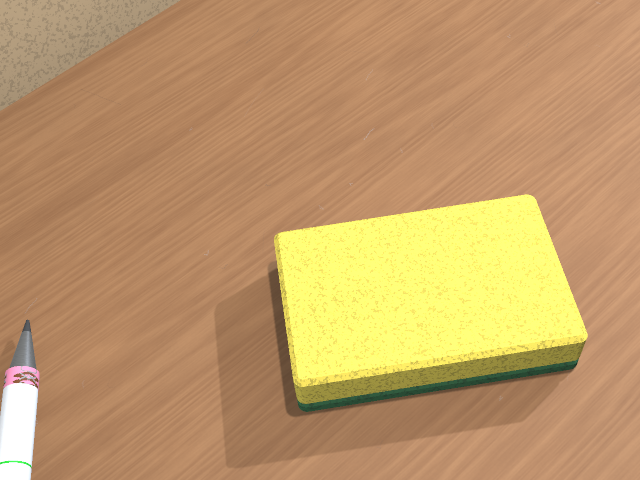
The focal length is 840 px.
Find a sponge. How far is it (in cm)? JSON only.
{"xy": [425, 303], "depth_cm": 31.9}
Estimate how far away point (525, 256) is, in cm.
32.8
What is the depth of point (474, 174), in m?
0.386
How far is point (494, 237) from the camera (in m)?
0.335
